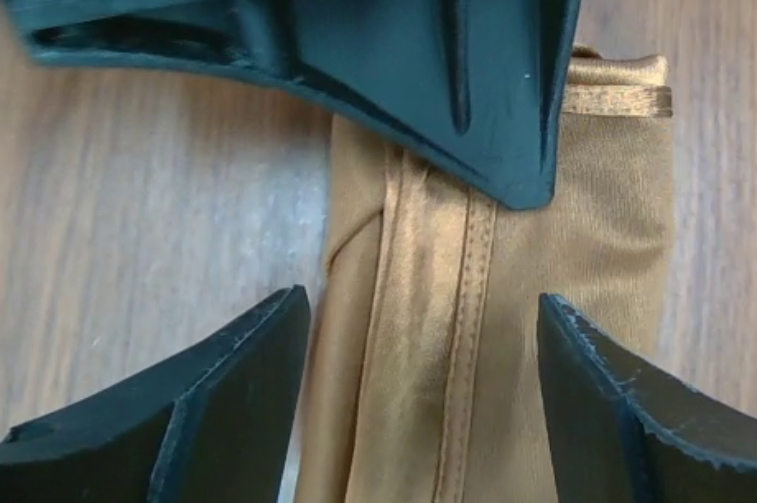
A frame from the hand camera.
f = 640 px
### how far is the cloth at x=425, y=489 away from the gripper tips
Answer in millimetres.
The gap is 53 millimetres.

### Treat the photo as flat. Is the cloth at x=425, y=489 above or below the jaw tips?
The cloth at x=425, y=489 appears below the jaw tips in the photo.

